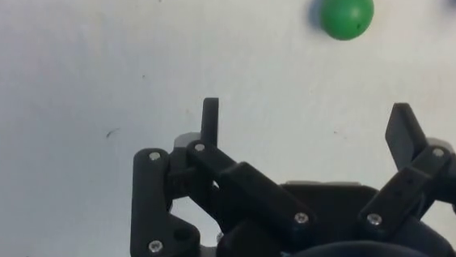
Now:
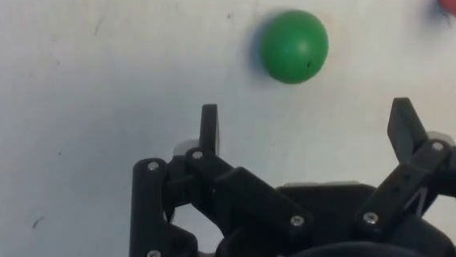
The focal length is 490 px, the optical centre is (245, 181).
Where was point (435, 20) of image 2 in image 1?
[453, 7]
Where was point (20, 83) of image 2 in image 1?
[126, 12]
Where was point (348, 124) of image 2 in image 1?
[372, 82]
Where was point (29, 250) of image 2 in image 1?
[98, 155]
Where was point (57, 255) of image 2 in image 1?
[119, 163]
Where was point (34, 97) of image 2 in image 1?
[134, 25]
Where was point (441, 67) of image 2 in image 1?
[451, 45]
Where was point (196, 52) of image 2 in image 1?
[267, 6]
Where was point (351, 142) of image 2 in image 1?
[372, 97]
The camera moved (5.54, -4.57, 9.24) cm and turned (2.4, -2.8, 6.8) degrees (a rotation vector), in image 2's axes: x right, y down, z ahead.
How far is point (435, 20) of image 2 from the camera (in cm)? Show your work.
Same point in image 1: (453, 7)
Lens distortion: small
With the camera's turn undone = (453, 7) rotated by (-2.4, 2.8, -6.8) degrees = (457, 2)
Disparity in x = 457 − 435 = 22 px
Pixels from centre = 457 − 245 = 212 px
Depth = (focal length × move right − pixels from centre × move ahead) / disparity = (490 × 5.54 − 212 × 9.24) / 22 = (2714.6 − 1958.88) / 22 = 755.72 / 22 = 34.4 cm
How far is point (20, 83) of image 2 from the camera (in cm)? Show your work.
Same point in image 1: (126, 12)
Lens distortion: small
With the camera's turn undone = (126, 12) rotated by (-2.4, 2.8, -6.8) degrees = (135, 50)
Disparity in x = 135 − 20 = 115 px
Pixels from centre = 135 − 245 = -110 px
Depth = (focal length × move right − pixels from centre × move ahead) / disparity = (490 × 5.54 − (-110) × 9.24) / 115 = (2714.6 − (-1016.4)) / 115 = 3731 / 115 = 32.4 cm
